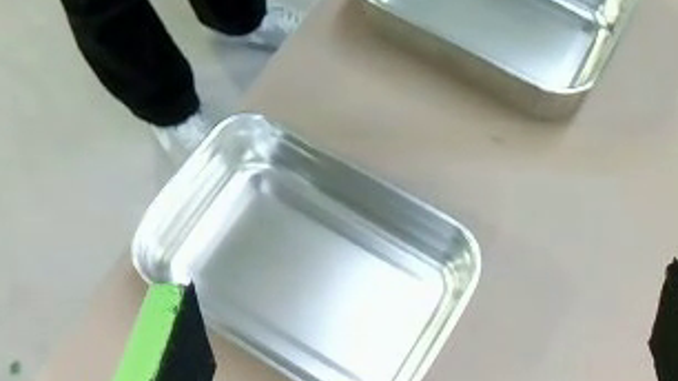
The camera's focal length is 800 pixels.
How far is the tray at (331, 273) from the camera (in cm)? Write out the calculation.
True size ≈ 13.0 cm
Edges: (250, 352), (358, 172)
Size in pixels = √((358 − 250)² + (352 − 172)²) = 210 px
Depth = focal length × true size ÷ size in pixels = 800 × 13.0 ÷ 210 = 49.5 cm
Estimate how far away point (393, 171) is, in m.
0.54
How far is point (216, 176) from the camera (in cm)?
49.9
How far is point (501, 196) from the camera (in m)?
0.53
